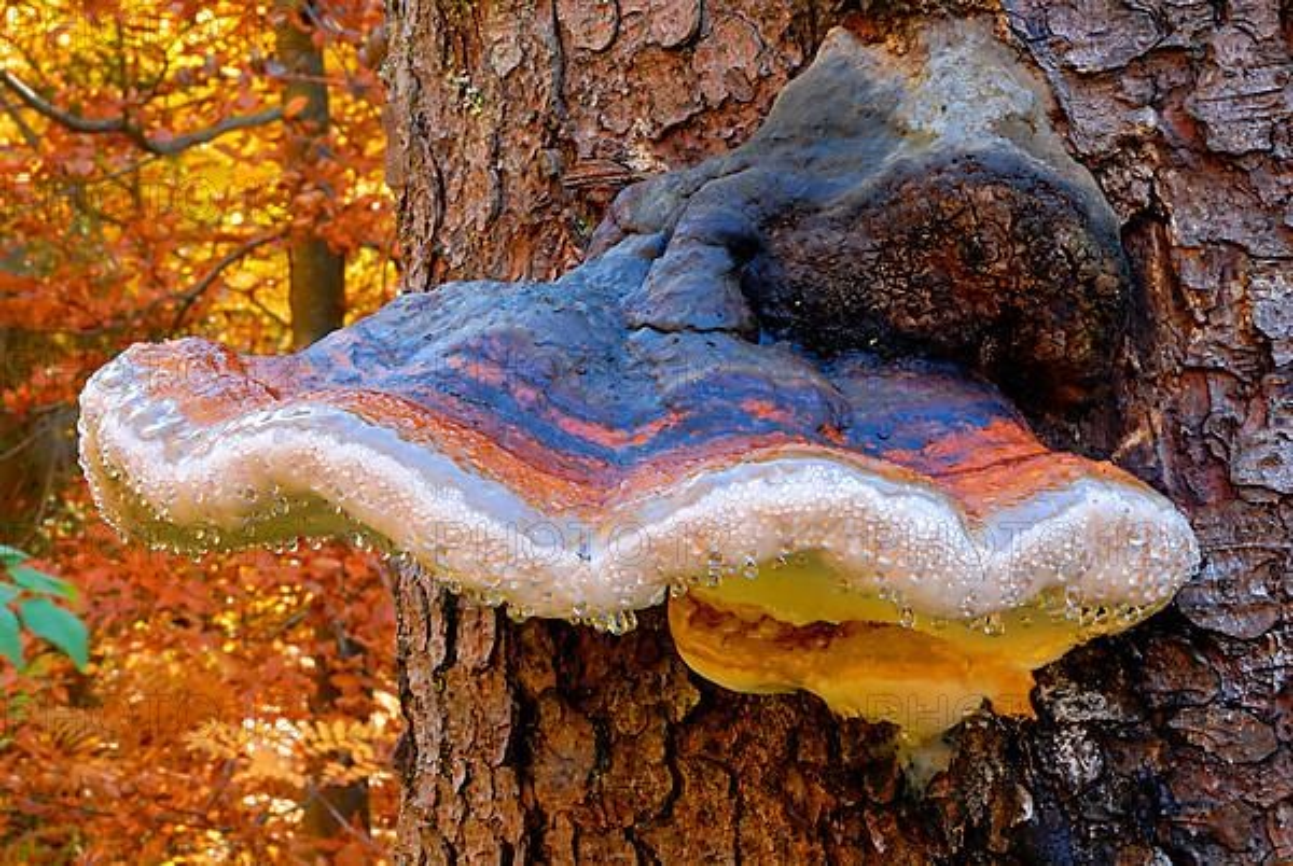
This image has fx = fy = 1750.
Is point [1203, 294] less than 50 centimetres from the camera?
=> Yep.
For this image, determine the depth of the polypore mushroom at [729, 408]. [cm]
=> Roughly 30.3 centimetres from the viewpoint.
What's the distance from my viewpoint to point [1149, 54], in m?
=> Close to 0.359 metres.
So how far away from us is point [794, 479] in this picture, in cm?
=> Maybe 27.3 centimetres.
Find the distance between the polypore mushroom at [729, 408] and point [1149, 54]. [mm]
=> roughly 128 millimetres
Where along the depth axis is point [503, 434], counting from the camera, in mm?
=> Depth: 297 millimetres.
